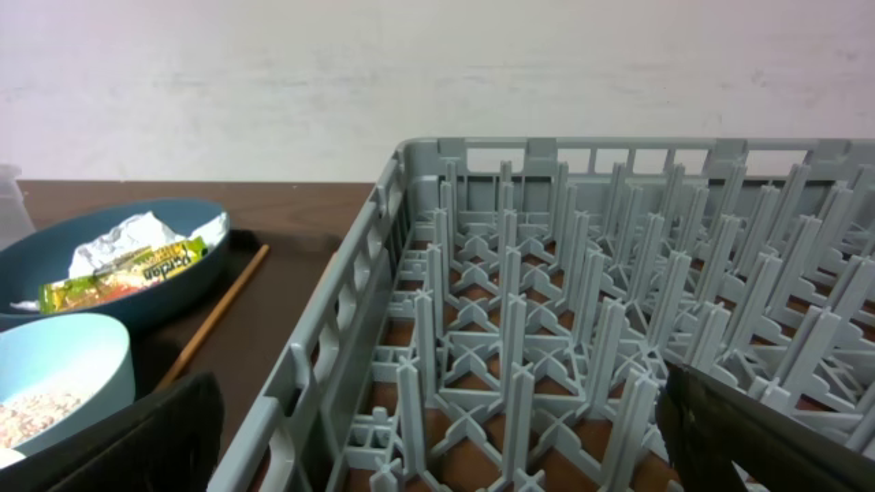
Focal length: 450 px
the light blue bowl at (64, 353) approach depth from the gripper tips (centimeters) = 17.5
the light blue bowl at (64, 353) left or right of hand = left
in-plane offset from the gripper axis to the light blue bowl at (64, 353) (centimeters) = 26.0 to the left, then 12.7 down
